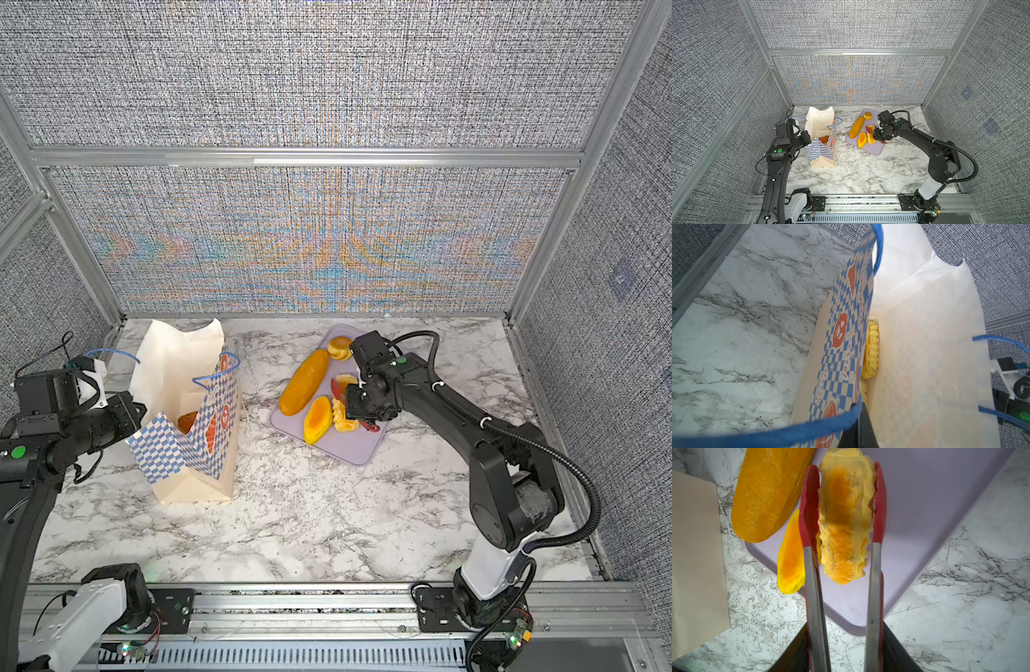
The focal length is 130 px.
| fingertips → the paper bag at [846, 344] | 2 inches. |
